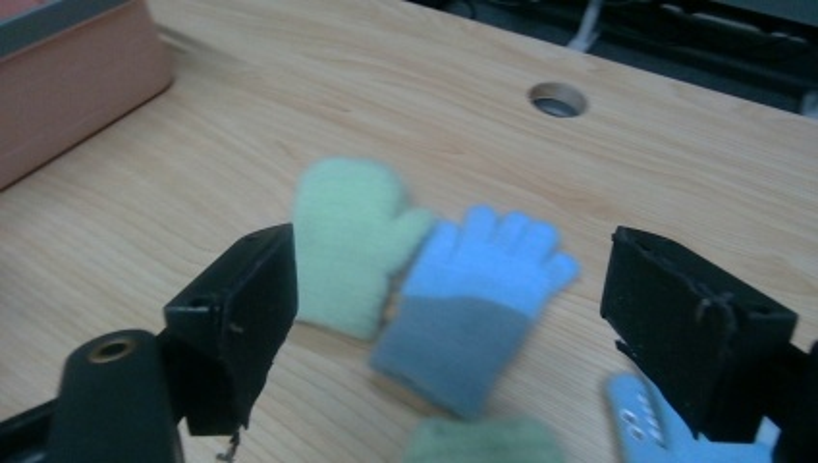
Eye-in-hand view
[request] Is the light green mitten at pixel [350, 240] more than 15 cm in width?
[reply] No
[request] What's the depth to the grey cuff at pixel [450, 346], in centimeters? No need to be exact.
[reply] It's roughly 20 cm from the lens.
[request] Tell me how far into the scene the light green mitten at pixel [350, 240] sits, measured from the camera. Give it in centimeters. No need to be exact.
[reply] It's 23 cm away.
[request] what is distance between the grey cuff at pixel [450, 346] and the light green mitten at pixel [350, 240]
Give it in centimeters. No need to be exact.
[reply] Somewhere around 8 cm.
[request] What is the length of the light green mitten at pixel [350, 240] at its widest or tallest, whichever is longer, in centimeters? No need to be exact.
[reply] That's around 10 cm.
